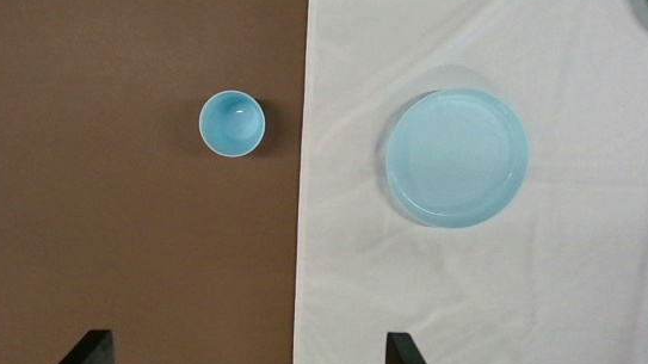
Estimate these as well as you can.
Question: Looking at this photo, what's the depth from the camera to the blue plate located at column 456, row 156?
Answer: 24.0 inches

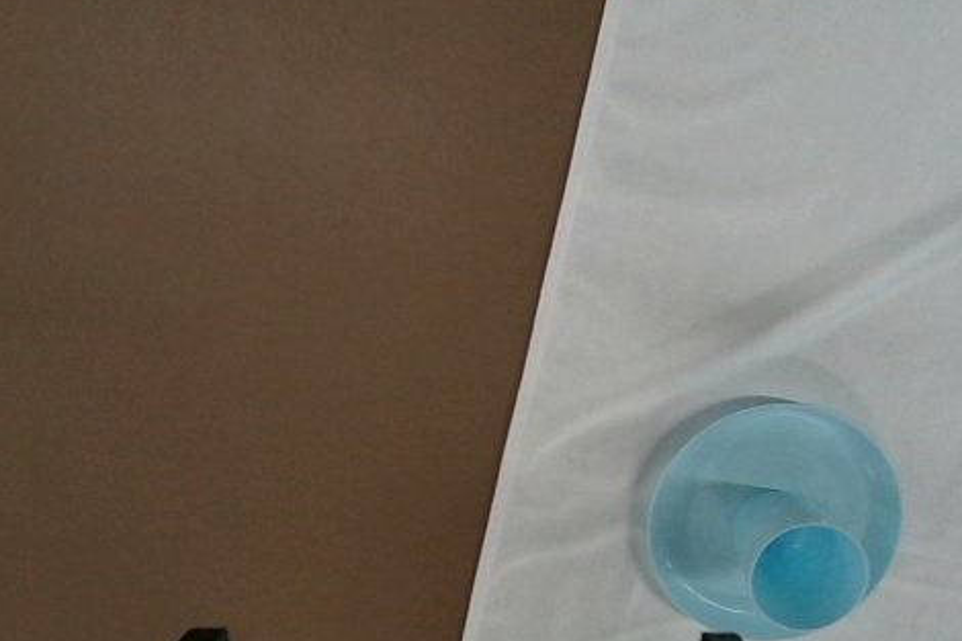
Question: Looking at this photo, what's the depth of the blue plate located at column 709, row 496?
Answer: 22.9 inches

